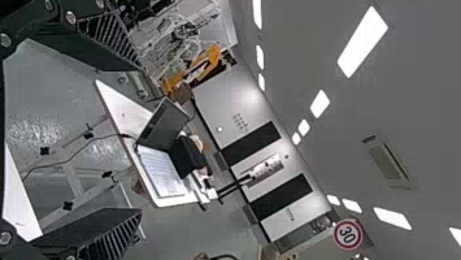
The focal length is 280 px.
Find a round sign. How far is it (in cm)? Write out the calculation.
Pixel: (348, 230)
Edges: (348, 220), (348, 250)
Size in pixels = 250 - 220 = 30 px
Physical size ≈ 47.2 cm
Distance = focal length * physical size / size in pixels = 280 * 47.2 / 30 = 440.5 cm
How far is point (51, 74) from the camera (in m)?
2.401
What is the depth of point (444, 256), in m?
3.945
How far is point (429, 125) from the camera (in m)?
2.786
